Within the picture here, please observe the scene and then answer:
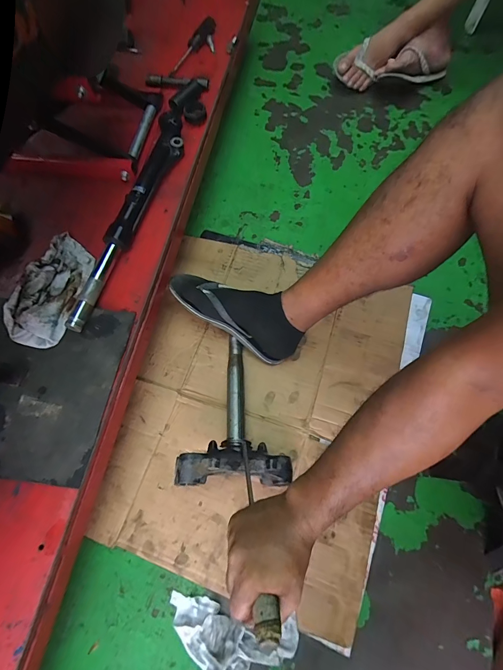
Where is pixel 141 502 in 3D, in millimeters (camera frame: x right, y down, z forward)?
(-184, 279, 552)

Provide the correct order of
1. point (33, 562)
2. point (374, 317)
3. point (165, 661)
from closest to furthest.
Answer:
1. point (33, 562)
2. point (165, 661)
3. point (374, 317)

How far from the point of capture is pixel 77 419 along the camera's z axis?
0.480 metres

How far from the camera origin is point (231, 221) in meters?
0.782

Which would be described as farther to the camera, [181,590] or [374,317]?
[374,317]

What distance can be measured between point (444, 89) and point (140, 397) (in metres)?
1.135

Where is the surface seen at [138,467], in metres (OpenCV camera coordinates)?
(-0.196, 0.230, 0.573)

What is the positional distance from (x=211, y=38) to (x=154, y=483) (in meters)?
0.993

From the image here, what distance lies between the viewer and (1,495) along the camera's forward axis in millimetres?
445

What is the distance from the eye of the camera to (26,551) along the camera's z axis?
1.372 ft

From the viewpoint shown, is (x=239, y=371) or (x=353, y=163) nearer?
(x=239, y=371)

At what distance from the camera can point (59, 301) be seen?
52.9 cm

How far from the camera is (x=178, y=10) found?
871mm

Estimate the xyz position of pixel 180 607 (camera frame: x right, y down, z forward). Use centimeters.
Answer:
(-10.8, 41.5, 50.4)

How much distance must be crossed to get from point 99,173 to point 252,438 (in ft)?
1.900

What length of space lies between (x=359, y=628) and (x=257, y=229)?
75.2 cm

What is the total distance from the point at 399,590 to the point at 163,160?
2.766ft

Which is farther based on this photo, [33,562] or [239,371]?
[239,371]

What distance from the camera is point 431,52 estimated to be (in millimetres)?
857

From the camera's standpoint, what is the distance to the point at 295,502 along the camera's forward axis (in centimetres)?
36.6

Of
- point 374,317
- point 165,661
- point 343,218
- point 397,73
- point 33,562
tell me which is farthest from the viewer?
point 397,73

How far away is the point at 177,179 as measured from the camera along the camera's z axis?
0.647 m

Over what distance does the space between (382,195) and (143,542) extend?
2.022 feet
